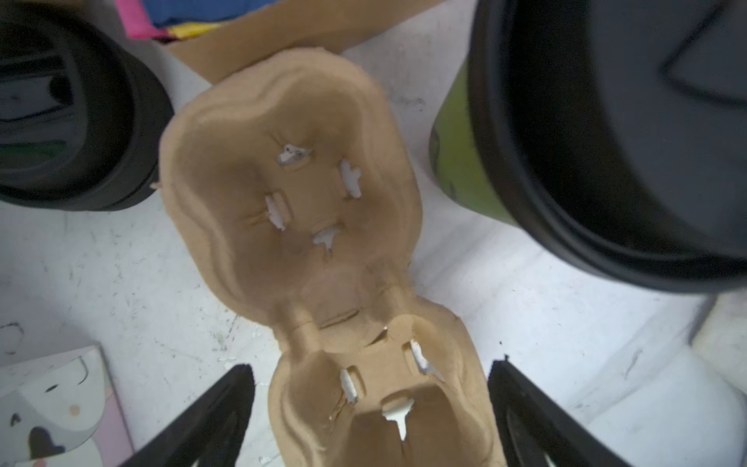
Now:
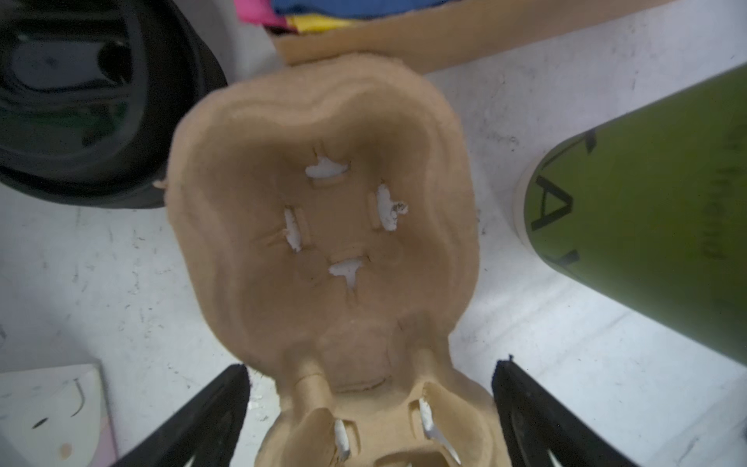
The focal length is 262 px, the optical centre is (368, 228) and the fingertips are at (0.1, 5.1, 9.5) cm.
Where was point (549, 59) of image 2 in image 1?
[441, 23]
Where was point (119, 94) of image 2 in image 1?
[68, 113]
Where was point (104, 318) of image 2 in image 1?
[98, 307]
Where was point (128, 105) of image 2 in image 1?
[76, 120]
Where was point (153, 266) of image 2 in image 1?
[131, 257]
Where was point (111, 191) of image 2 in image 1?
[74, 194]
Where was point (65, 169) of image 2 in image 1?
[34, 178]
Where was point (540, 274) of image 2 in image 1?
[464, 218]
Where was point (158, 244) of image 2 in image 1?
[132, 238]
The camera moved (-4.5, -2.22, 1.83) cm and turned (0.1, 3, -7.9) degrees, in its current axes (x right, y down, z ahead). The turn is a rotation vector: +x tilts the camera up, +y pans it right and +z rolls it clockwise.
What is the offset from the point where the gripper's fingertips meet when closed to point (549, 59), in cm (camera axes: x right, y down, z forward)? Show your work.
Same point in image 1: (441, 23)
Lens distortion: small
Corrected for the turn = (441, 23) rotated by (-0.1, -3, 7.9) degrees = (453, 38)
Parallax in x = 453 − 549 = -96 px
Pixels from centre = 453 − 368 = 85 px
Depth = (focal length × move right − pixels from centre × move ahead) / parallax = (262 × (-4.5) − 85 × 1.83) / (-96) = (-1179 − 155.55) / (-96) = -1334.55 / (-96) = 13.9 cm
Right of the camera ≈ 9.6 cm
Down from the camera ≈ -8.3 cm
From the fingertips = (right, down, depth) − fingertips = (9.6, -8.3, 13.9) − (0.1, 5.1, 9.5) = (9.5, -13.4, 4.4) cm
Is that point where the fingertips would close? no
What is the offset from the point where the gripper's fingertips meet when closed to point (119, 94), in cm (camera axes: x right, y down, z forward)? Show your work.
Same point in image 1: (68, 113)
Lens distortion: small
Corrected for the turn = (68, 113) rotated by (-0.1, -3, 7.9) degrees = (55, 63)
Parallax in x = 55 − 119 = -64 px
Pixels from centre = 55 − 368 = -313 px
Depth = (focal length × move right − pixels from centre × move ahead) / parallax = (262 × (-4.5) − (-313) × 1.83) / (-64) = (-1179 − (-572.79)) / (-64) = -606.21 / (-64) = 9.5 cm
Right of the camera ≈ -9.1 cm
Down from the camera ≈ -4.5 cm
From the fingertips = (right, down, depth) − fingertips = (-9.1, -4.5, 9.5) − (0.1, 5.1, 9.5) = (-9.2, -9.6, 0.0) cm
Is that point where the fingertips would close? no
